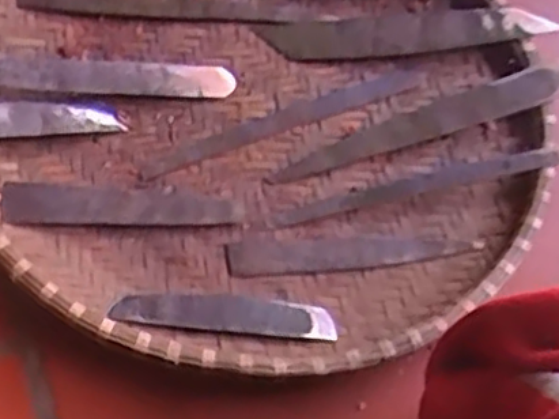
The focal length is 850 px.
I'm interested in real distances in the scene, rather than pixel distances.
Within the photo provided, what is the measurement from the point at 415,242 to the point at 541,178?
7.8cm

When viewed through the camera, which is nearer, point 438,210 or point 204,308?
point 204,308

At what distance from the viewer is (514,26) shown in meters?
0.523

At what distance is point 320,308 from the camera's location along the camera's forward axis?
44.0cm

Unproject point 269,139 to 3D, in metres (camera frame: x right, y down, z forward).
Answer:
(-0.006, -0.040, 0.492)

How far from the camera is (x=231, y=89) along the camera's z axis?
49.7 centimetres

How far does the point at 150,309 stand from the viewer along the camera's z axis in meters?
0.426

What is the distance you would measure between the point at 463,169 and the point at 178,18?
0.193 meters

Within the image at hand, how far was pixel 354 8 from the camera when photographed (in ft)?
1.758

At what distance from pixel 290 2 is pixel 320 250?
0.552ft

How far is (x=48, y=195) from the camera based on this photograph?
0.450 metres

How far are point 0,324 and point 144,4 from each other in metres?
0.217

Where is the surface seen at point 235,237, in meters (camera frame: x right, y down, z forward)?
(-0.024, 0.015, 0.462)

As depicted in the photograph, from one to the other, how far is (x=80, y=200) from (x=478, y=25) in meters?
0.259

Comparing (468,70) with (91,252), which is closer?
(91,252)

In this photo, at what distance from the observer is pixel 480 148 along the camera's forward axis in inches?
19.60

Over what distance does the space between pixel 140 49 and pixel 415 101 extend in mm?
166

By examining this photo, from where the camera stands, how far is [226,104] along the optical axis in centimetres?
49.8

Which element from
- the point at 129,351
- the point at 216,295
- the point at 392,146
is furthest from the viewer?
the point at 392,146

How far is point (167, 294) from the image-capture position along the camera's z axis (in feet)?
1.431

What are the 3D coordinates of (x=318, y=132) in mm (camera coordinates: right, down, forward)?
(22, -44, 497)

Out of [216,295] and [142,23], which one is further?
[142,23]

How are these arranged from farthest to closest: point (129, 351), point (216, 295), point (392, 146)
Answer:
point (392, 146), point (216, 295), point (129, 351)
